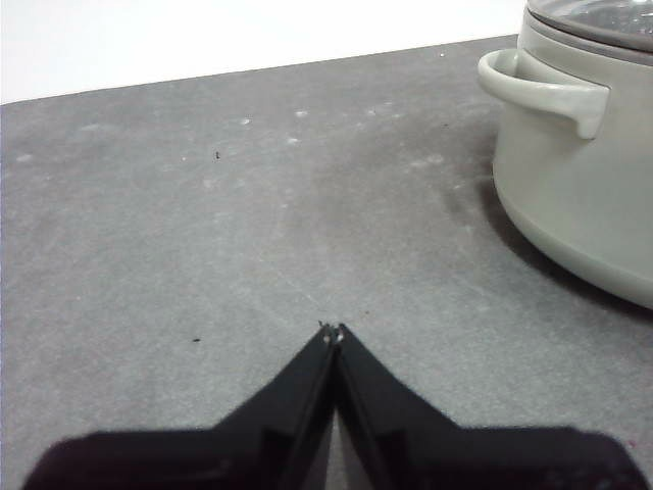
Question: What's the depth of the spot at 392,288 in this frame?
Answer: The camera's distance to the spot at 392,288 comes out to 0.292 m.

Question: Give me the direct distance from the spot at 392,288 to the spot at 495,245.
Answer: The estimated distance from the spot at 495,245 to the spot at 392,288 is 0.082 m.

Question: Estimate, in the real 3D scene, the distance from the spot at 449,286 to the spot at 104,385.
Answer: A straight line from the spot at 449,286 to the spot at 104,385 would be 0.205 m long.

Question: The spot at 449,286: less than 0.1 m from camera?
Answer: no

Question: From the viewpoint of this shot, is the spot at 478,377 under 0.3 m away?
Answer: yes

